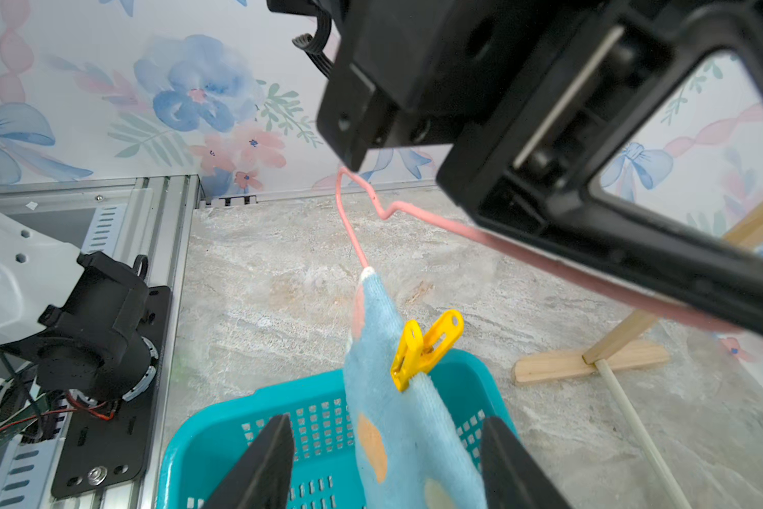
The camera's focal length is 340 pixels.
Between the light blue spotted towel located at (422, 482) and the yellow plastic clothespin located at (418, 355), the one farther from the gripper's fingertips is the light blue spotted towel.
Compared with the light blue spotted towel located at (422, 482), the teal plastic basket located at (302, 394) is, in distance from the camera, farther.
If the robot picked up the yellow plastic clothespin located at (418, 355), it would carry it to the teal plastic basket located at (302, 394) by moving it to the left in the frame.
